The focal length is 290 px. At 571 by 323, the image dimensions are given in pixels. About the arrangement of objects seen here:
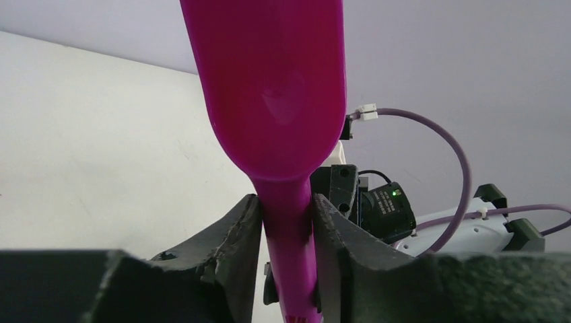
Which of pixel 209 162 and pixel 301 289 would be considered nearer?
pixel 301 289

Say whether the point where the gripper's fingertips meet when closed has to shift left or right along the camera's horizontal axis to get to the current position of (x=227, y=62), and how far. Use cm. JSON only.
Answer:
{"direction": "left", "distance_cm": 2.0}

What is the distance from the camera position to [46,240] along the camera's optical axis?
32.8 centimetres

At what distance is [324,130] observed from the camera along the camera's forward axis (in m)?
0.109

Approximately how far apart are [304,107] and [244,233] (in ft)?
0.163

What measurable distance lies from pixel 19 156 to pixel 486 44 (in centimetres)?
94.1

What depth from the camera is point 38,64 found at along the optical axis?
469mm

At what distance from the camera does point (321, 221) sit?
0.350 ft

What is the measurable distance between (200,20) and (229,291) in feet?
0.272

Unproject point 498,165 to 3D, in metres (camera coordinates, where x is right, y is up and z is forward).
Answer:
(0.554, 0.011, 0.776)

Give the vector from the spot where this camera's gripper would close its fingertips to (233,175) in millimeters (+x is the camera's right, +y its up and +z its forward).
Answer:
(-147, 2, 572)

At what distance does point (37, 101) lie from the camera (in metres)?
0.427

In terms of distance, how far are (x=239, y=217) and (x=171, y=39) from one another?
0.768 metres

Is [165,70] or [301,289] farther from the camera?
[165,70]

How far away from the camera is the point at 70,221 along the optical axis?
36.0cm

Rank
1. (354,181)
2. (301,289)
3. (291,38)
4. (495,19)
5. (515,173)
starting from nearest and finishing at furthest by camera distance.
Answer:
1. (291,38)
2. (301,289)
3. (354,181)
4. (495,19)
5. (515,173)

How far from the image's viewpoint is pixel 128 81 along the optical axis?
0.626 meters

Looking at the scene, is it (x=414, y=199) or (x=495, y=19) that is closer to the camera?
(x=495, y=19)

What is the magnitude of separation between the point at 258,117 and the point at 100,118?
0.523m

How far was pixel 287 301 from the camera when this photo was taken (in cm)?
15.5

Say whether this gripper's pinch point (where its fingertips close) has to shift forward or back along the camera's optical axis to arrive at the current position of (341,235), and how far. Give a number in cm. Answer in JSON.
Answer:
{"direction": "back", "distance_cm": 6.0}

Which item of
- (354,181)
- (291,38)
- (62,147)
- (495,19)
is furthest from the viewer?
(495,19)

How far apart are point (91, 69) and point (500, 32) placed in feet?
3.014

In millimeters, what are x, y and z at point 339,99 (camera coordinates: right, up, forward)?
(17, 25, 107)

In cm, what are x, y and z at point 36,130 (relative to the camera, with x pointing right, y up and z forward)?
(-36.4, 5.4, 39.8)

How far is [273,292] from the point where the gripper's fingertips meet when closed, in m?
0.057

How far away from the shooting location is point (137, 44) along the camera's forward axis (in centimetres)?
66.6
